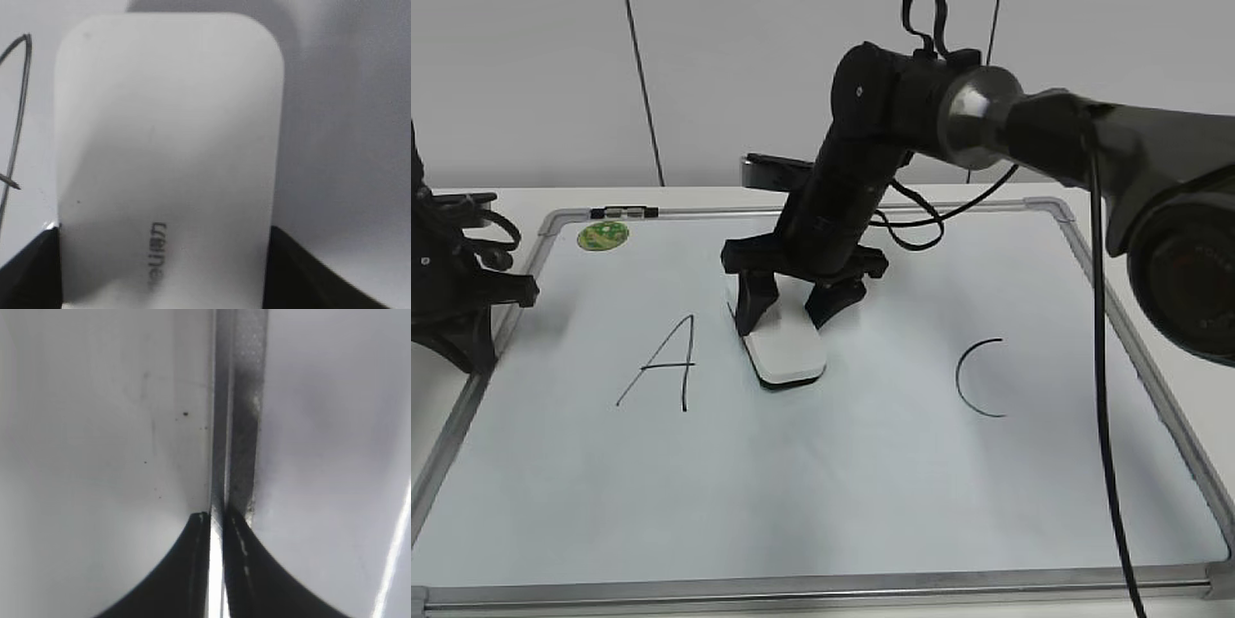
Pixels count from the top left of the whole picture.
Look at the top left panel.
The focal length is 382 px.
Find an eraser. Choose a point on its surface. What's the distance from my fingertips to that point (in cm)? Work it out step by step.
Where the fingertips would meet: at (159, 253), depth ≈ 12.1 cm
Eraser: at (165, 180), depth ≈ 10.4 cm
Forward = object depth - fingertip depth = 10.4 - 12.1 = -1.7 cm
Right of the fingertips ≈ 0.2 cm
Down from the fingertips ≈ -2.4 cm
Distance = √(forward² + right² + down²) = √((-1.7)² + 0.2² + (-2.4)²) = 2.9 cm
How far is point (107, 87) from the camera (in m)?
0.10
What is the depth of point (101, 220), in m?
0.11
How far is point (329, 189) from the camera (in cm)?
12.3
